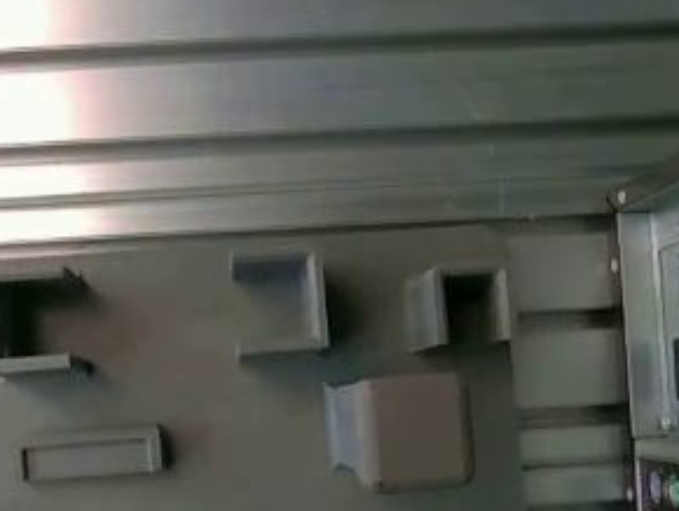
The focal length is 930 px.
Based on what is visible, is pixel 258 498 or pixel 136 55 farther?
pixel 136 55

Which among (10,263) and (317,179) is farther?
(317,179)

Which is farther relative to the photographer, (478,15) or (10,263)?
(478,15)

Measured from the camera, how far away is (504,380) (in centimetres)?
38.1

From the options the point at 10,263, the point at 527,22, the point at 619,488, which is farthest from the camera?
the point at 527,22

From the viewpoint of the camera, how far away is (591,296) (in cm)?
39.6

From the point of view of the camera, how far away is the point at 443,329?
34.4 cm

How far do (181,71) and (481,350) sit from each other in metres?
0.168

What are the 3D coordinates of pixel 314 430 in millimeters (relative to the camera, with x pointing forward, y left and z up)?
(367, 10, -70)

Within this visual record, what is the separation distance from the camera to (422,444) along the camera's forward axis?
0.233m

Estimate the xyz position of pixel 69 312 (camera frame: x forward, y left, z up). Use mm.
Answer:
(364, 108, -23)

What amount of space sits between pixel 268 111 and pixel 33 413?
0.511ft

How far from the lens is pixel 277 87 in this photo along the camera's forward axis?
39.5 centimetres

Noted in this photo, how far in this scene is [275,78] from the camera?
0.395m

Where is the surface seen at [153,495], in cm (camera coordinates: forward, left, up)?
(35.5, 7.3, -9.5)

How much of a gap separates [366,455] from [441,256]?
164 mm

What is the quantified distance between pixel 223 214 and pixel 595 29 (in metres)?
0.175

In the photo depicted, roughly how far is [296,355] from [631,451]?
145 millimetres

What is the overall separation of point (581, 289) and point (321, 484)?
135mm

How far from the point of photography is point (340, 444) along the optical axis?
35.1 cm

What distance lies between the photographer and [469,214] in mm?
396

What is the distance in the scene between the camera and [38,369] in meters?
0.321

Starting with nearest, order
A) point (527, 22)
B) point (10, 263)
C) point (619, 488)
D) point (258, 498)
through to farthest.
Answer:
point (10, 263)
point (258, 498)
point (619, 488)
point (527, 22)
